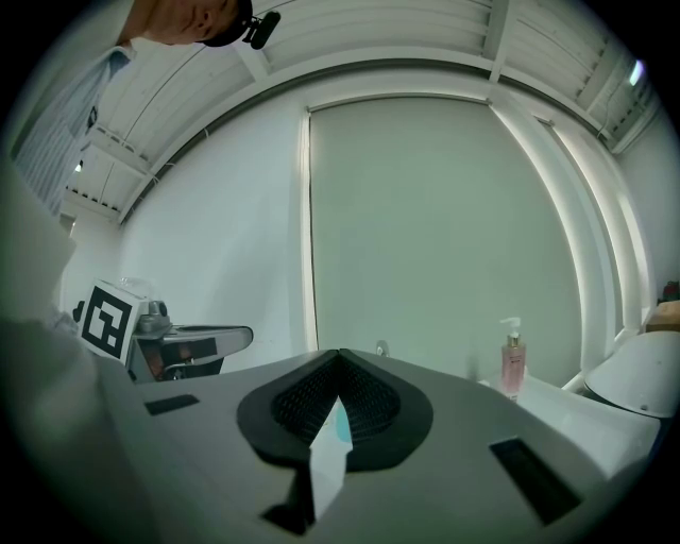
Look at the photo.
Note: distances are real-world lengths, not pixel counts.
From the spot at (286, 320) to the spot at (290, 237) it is twenty-nine centimetres.
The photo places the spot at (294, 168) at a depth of sixty-six centimetres.
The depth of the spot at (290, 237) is fifty-seven centimetres.
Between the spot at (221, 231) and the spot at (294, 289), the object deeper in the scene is the spot at (221, 231).
